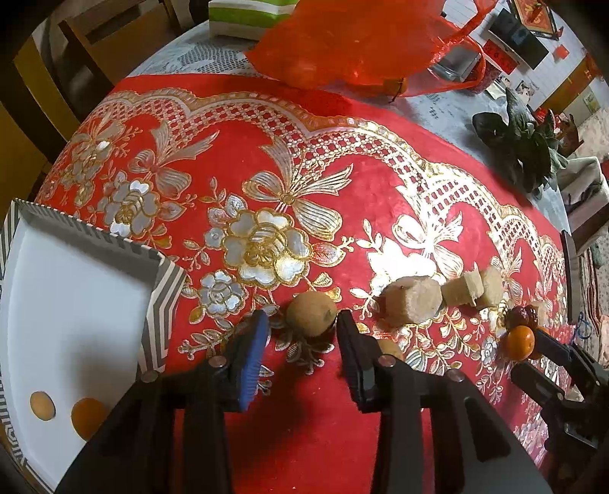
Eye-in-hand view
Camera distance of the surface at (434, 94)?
Roughly 23.7 cm.

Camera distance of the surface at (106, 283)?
Roughly 11.4 cm.

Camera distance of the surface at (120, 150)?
Roughly 14.3 cm.

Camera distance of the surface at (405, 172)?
Roughly 16.9 cm.

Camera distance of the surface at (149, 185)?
Roughly 13.8 cm.

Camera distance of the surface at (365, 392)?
Roughly 6.5 cm.

